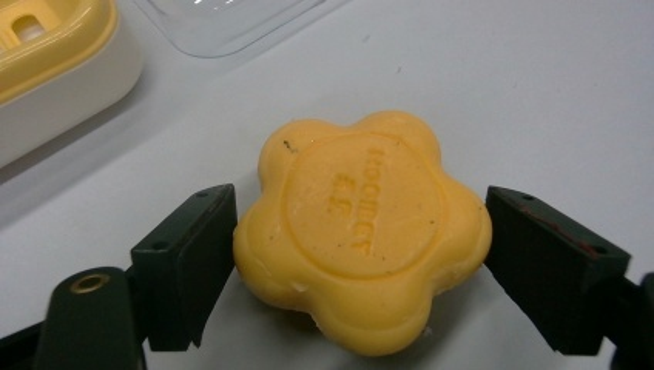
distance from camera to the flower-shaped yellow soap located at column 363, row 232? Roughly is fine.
That's 8 cm.

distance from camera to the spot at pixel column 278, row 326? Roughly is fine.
That's 10 cm.

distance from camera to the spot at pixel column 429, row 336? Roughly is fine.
That's 10 cm.

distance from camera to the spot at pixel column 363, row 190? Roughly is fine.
That's 8 cm.

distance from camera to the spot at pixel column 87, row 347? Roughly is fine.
That's 5 cm.

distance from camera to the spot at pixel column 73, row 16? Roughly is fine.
That's 10 cm.

